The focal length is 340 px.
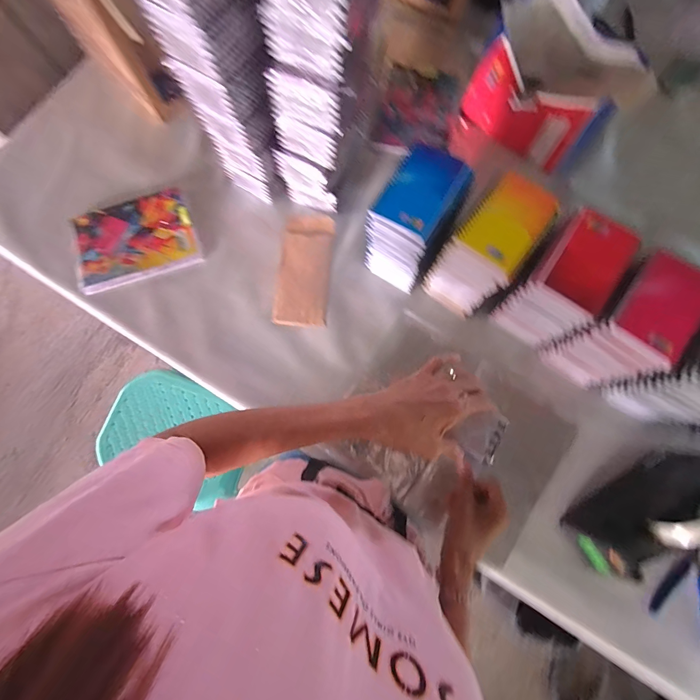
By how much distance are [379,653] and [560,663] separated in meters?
1.294

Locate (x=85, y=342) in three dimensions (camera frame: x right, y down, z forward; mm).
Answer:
(-1008, -27, 1303)

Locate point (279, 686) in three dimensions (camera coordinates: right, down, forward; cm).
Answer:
(-3.5, 16.7, 17.0)

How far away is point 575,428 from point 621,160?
0.539 m

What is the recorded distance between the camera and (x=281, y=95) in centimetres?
42.6

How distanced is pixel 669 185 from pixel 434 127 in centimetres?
45.2

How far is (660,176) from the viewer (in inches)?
25.35

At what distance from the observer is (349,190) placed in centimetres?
60.2

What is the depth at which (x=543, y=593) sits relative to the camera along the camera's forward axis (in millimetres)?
468

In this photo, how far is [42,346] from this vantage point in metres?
1.271

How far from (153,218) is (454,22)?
0.673 m

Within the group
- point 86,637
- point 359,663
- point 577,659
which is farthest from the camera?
point 577,659

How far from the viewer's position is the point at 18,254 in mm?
597

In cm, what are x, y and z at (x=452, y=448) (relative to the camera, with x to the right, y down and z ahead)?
(11.6, 11.1, 38.6)

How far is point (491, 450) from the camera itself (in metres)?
0.391

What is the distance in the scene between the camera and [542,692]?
3.396 ft

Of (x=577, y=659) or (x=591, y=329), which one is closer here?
(x=591, y=329)

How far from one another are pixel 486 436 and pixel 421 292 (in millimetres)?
285

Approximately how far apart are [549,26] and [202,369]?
809 mm

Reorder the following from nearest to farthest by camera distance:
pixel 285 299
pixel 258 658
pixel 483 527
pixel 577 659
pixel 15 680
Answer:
pixel 15 680 < pixel 258 658 < pixel 483 527 < pixel 285 299 < pixel 577 659

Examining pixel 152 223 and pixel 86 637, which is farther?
pixel 152 223

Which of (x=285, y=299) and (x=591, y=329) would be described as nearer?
(x=591, y=329)

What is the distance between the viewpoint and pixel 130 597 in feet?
0.577
